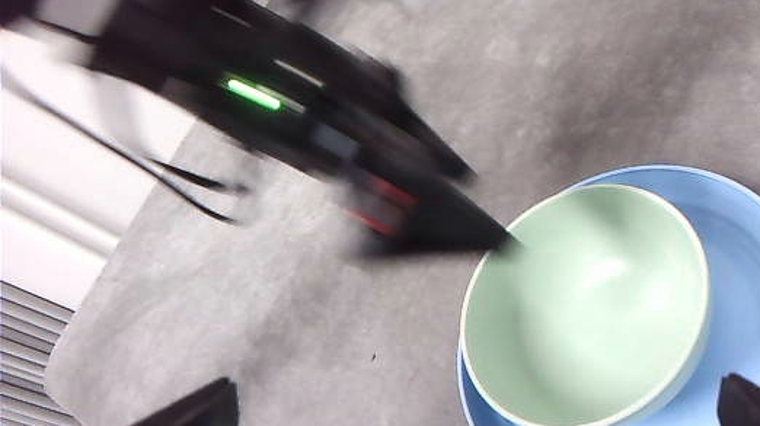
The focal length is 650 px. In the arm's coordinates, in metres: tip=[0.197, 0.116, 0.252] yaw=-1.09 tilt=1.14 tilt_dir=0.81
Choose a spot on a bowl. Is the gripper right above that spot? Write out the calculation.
Bowl: at (590, 307)
Spot straight below the gripper: below the picture
Offset right in the picture ≈ -0.068 m
Offset up in the picture ≈ 0.156 m
Picture right, in the arm's axes = (cos(yaw), sin(yaw)) = (cos(-1.09), sin(-1.09)) = (0.462, -0.887)
Picture up, in the arm's axes = (-sin(yaw), cos(yaw)) = (0.887, 0.462)
Move = offset right * picture right + offset up * picture up = -0.068 * (0.462, -0.887) + 0.156 * (0.887, 0.462) = (0.107, 0.132) m
New position = tip + move = (0.197, 0.116) + (0.107, 0.132) = (0.304, 0.248) m
Distance to move = sqrt(0.107^2 + 0.132^2) = 0.170 m
Lined up (within 0.02 m)? 0.170 >= 0.02, so no
